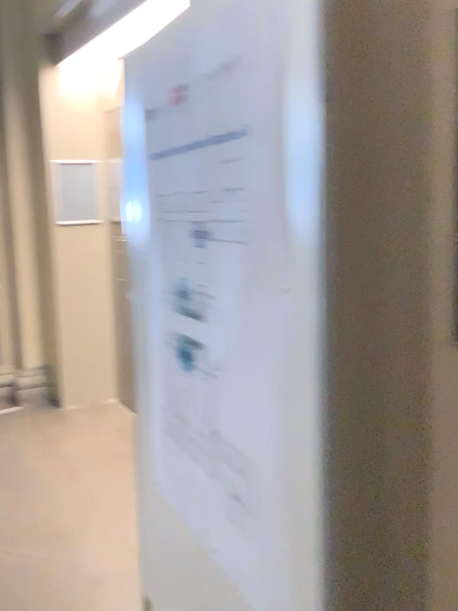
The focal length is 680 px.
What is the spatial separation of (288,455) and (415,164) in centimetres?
62

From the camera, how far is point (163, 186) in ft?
6.05

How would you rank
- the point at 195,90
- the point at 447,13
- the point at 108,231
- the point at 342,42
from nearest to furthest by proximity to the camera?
the point at 447,13
the point at 342,42
the point at 195,90
the point at 108,231

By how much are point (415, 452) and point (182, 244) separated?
751 millimetres

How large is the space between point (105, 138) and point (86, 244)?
2.51 ft

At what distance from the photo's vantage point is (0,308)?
493 cm

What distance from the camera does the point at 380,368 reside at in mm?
1485

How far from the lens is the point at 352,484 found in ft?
5.13

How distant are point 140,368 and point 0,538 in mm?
1373

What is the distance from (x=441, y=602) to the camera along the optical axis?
4.76 feet

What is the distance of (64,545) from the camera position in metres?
2.99

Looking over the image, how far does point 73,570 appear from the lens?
9.13ft

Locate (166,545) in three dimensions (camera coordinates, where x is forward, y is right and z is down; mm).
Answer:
(2106, -191, 730)

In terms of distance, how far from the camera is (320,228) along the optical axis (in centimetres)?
111

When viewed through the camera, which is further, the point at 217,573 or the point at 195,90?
the point at 217,573

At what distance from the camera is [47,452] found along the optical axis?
161 inches

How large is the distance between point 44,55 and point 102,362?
2.18 meters

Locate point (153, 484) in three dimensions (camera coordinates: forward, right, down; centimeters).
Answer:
(216, -24, 56)

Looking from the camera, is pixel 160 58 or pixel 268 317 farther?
pixel 160 58

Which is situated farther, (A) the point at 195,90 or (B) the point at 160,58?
(B) the point at 160,58

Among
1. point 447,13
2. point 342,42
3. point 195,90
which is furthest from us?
point 195,90

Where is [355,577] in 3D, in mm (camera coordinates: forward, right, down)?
(1601, 291, 625)

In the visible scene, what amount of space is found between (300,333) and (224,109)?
53 centimetres
